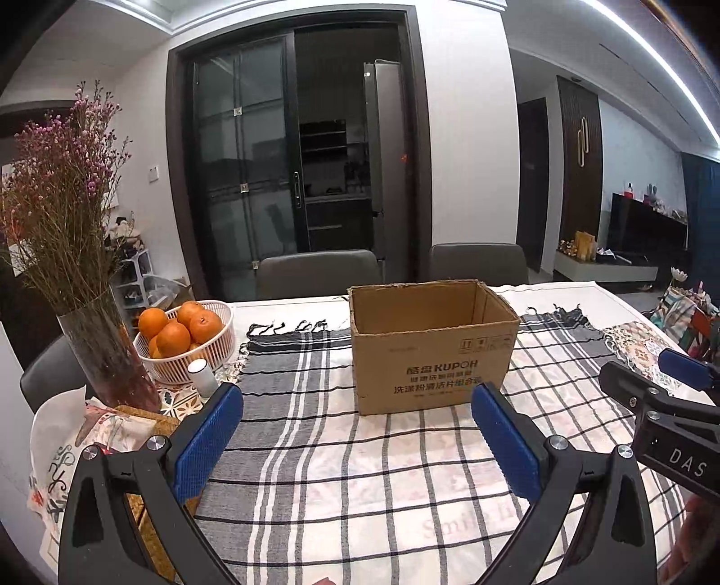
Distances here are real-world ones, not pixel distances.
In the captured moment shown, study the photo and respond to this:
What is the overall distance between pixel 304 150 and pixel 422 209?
2.452 metres

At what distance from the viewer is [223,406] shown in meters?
0.093

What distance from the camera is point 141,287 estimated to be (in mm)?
1422

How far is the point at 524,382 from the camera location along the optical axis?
1.386 ft

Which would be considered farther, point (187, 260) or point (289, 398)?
point (187, 260)

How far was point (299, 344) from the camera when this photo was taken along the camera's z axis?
1.916 ft

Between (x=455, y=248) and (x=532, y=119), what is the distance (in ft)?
9.751

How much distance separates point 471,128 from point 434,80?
35.7 cm

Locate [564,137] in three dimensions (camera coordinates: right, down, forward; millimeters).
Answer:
(2084, -1695, 1781)

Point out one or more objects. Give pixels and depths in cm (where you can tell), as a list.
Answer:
- open cardboard box (431, 346): 34.0 cm
- checked cloth (314, 450): 34.7 cm
- small white bottle (202, 378): 41.0 cm
- paper bag (85, 436)

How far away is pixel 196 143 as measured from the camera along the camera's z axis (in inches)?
51.85

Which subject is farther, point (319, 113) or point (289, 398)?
point (319, 113)

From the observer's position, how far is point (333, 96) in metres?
2.720

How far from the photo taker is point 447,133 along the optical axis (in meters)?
1.272

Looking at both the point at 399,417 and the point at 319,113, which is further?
the point at 319,113

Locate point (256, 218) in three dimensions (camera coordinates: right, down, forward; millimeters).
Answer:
(-628, -549, 1585)

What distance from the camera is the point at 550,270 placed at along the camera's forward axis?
2519 millimetres

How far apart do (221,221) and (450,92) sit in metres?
1.607
